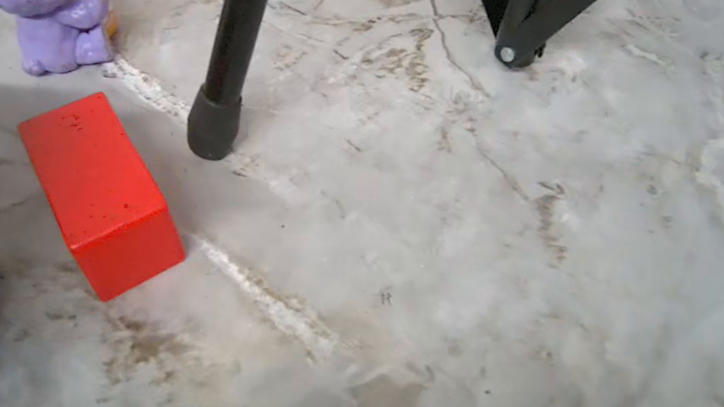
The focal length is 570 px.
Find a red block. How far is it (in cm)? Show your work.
Pixel: (109, 205)
Opposite edges: (58, 108), (144, 281)
Span in pixels = √((144 - 58)² + (281 - 108)²) = 193 px
True span ≈ 6.1 cm
Distance = focal length · true span / span in pixels = 570 · 6.1 / 193 = 18.0 cm
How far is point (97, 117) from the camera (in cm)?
18.8
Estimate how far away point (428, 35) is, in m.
0.27
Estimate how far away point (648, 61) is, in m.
0.27
